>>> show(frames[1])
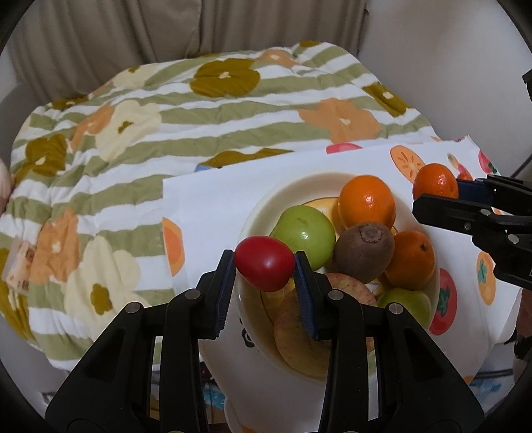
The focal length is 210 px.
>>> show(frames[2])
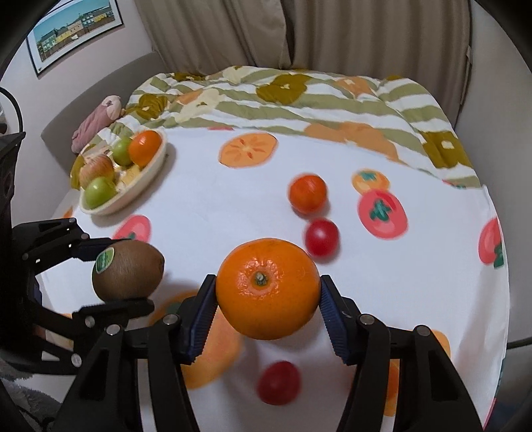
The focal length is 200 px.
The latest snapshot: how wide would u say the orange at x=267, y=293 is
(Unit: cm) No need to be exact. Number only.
5

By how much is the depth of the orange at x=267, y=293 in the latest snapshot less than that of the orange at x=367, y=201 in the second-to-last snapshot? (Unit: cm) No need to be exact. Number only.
7

